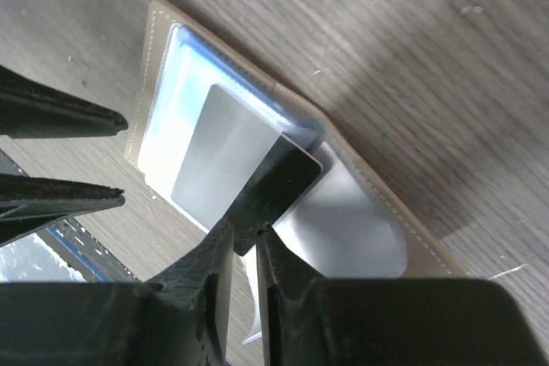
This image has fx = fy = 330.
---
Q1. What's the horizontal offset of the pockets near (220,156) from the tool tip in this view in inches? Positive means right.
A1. -0.4

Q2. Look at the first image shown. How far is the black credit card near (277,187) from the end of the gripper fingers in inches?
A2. 1.0

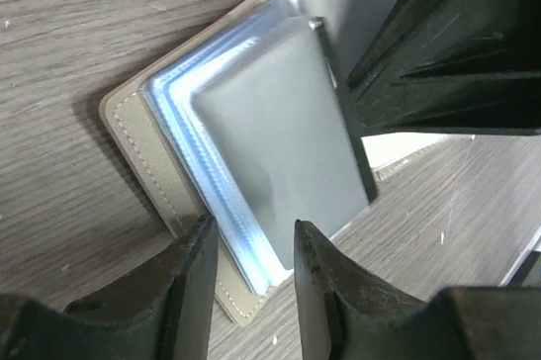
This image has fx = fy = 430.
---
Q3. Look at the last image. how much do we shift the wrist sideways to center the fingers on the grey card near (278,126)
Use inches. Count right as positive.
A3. 0.3

